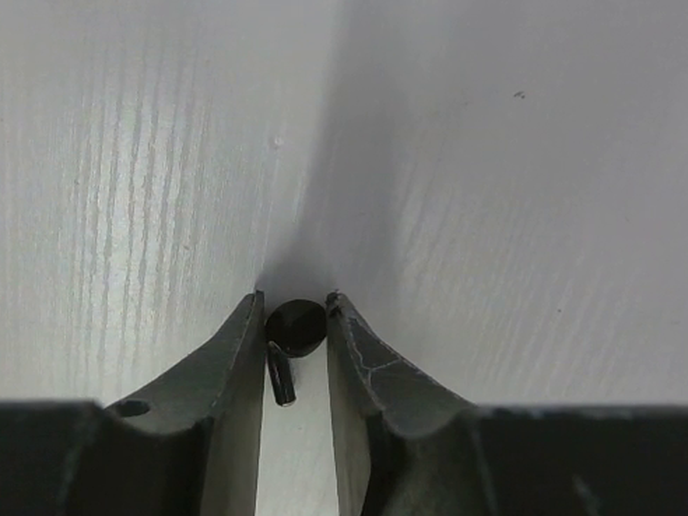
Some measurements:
The actual distance between the point at x=585, y=306 and the point at x=604, y=238 is close to 0.8 inches.
From the lens, the point at x=125, y=18 is about 4.9 inches away.
The point at x=161, y=368 is at a depth of 6.2 inches.
By my estimate, the point at x=604, y=238 is 5.9 inches from the camera.
A string stretched from the point at x=676, y=344 to the point at x=125, y=18 would measure 6.7 inches.
Looking through the camera, the point at x=583, y=228 is about 5.8 inches away.
